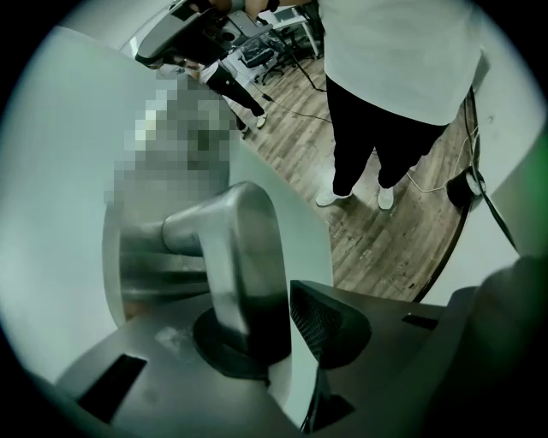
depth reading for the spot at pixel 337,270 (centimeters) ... 87.5
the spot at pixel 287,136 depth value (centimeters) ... 129.6
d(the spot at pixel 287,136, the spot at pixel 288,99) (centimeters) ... 70.0
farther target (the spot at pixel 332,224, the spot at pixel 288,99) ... spot at pixel 288,99
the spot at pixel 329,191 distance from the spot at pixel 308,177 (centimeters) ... 24.9
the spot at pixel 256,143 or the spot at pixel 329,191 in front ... spot at pixel 329,191
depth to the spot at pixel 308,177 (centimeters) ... 110.7
